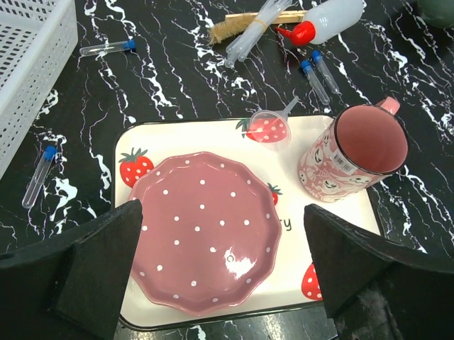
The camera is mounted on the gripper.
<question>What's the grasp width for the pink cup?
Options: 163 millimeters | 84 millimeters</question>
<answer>84 millimeters</answer>
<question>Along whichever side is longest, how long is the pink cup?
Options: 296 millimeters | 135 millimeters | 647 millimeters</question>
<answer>135 millimeters</answer>
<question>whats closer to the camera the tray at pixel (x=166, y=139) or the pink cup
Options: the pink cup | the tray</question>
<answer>the pink cup</answer>
